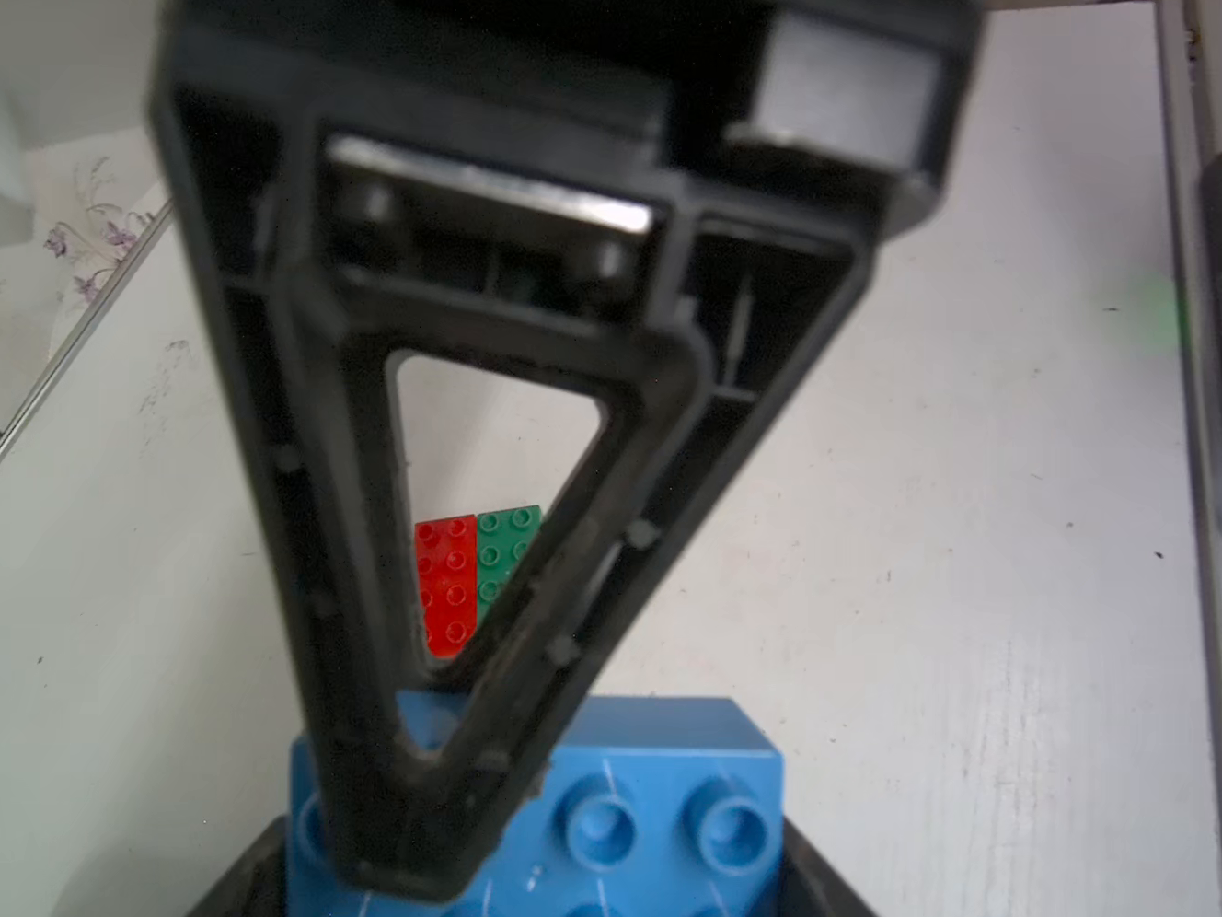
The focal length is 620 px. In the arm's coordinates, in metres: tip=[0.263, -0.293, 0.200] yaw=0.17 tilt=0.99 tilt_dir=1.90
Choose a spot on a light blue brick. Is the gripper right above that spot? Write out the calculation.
Light blue brick: pixel (617, 904)
Spot straight below the gripper: (532, 842)
Offset right in the picture ≈ 0.013 m
Offset up in the picture ≈ -0.007 m
Picture right, in the arm's axes = (cos(yaw), sin(yaw)) = (cos(0.17), sin(0.17)) = (0.986, 0.169)
Picture up, in the arm's axes = (-sin(yaw), cos(yaw)) = (-0.169, 0.986)
Move = offset right · picture right + offset up · picture up = 0.013 · (0.986, 0.169) + (-0.007) · (-0.169, 0.986) = (0.014, -0.005) m
Target = tip + move = (0.263, -0.293) + (0.014, -0.005) = (0.277, -0.298) m
Length of the move = √(0.014² + (-0.005)²) = 0.015 m
Lined up (within 0.02 m)? 0.015 < 0.02, so yes
